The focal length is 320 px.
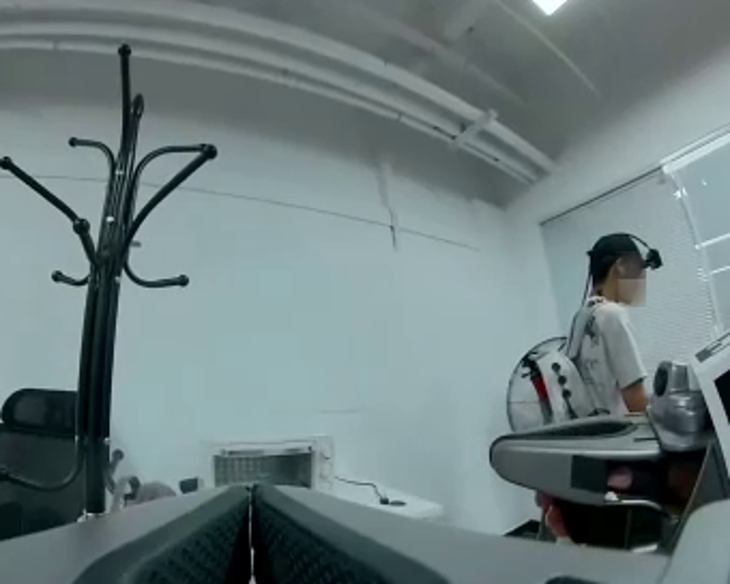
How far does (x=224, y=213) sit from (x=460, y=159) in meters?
2.34

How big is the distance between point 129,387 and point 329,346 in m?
1.00

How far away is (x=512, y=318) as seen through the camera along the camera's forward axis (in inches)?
105.93

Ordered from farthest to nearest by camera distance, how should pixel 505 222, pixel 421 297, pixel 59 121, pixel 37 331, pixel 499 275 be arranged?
pixel 505 222, pixel 499 275, pixel 421 297, pixel 59 121, pixel 37 331

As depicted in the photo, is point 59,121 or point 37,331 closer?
point 37,331

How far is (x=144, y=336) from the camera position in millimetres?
1161

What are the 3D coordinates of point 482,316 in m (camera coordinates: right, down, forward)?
(0.859, 0.168, 2.472)

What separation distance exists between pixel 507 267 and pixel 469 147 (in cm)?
105.2

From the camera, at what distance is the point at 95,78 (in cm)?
135.7

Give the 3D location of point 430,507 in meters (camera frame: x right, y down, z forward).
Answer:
(0.278, 0.751, 1.064)

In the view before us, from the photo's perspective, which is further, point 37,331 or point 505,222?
point 505,222

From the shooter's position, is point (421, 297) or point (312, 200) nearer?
point (312, 200)

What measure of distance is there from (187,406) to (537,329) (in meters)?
2.70

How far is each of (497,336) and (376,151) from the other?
160.8 centimetres

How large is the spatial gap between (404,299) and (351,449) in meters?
0.95

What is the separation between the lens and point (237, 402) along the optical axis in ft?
4.33

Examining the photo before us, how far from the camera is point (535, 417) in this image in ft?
6.46

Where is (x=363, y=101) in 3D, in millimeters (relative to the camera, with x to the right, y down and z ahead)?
(48, -1128, 1880)

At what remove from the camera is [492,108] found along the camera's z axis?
310.1cm

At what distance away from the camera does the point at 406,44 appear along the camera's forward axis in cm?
247.5

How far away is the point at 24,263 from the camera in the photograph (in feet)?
2.99

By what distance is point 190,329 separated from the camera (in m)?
1.29

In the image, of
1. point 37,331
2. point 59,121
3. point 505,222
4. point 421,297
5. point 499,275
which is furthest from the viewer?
point 505,222
